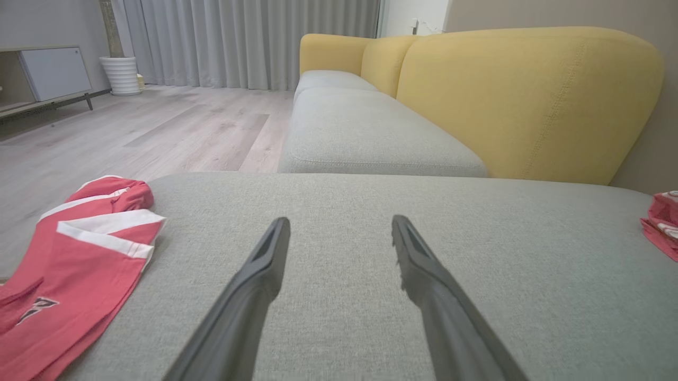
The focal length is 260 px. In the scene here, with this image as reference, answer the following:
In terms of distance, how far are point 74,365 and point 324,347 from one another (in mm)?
180

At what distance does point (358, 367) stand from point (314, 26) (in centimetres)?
384.6

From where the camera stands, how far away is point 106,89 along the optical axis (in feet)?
8.653

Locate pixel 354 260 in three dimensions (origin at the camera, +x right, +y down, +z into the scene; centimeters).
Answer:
(1.6, 6.1, 27.1)

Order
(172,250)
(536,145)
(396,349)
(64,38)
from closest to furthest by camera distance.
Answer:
(396,349) → (172,250) → (536,145) → (64,38)

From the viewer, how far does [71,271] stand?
0.710ft

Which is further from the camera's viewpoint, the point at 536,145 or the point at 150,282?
the point at 536,145

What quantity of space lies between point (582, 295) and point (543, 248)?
0.066m

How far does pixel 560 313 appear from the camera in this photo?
0.230 meters

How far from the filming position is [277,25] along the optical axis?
3.172 meters

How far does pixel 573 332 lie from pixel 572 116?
571 mm

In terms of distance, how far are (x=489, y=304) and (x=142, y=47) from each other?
439.2 cm

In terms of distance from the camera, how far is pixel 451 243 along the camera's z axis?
0.990 feet

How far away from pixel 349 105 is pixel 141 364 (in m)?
1.024

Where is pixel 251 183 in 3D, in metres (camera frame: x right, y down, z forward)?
(-0.143, -0.030, 0.423)

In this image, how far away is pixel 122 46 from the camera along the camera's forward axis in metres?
2.763

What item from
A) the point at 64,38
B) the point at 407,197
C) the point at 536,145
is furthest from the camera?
the point at 64,38

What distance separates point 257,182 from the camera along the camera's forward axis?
16.85 inches

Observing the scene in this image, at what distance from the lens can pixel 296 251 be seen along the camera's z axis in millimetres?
279

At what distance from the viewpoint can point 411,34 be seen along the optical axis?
2.122 metres

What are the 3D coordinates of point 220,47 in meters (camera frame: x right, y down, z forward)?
(-1.511, -1.970, 3.224)

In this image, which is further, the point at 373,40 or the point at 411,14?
the point at 373,40
